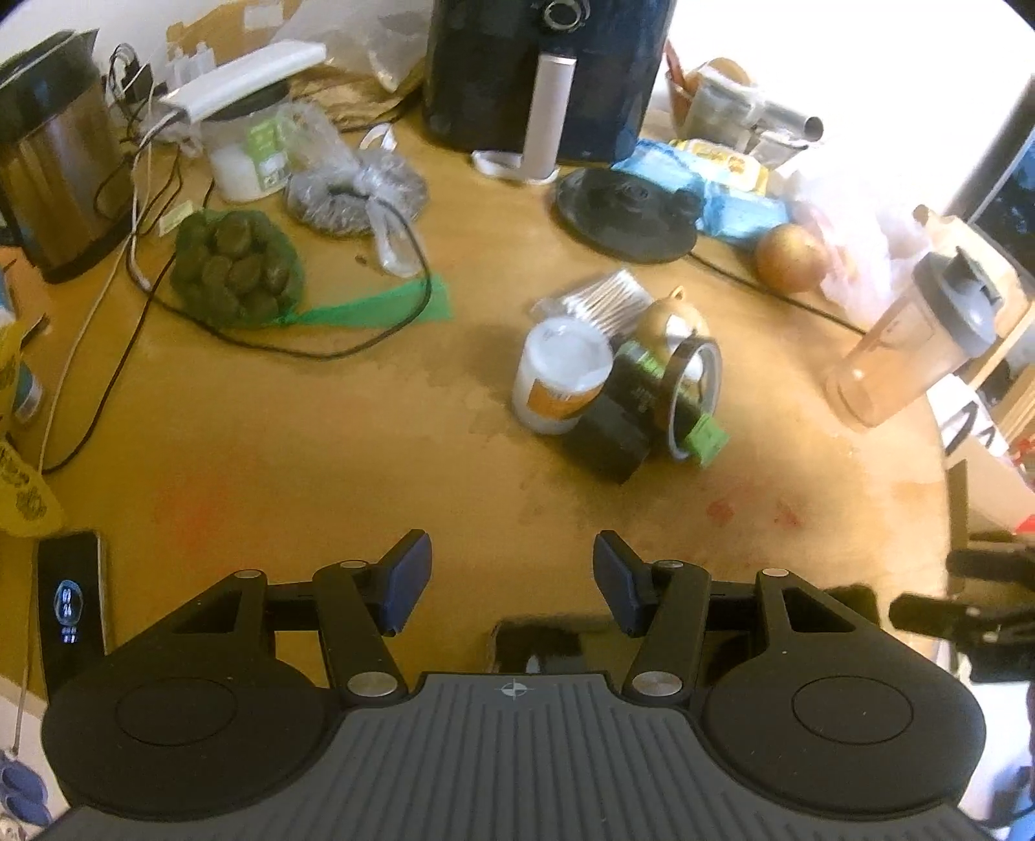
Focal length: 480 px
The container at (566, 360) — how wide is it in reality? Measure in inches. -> around 2.0 inches
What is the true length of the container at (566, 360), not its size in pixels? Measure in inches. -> around 3.0 inches
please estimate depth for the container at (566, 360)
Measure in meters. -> around 0.283 meters
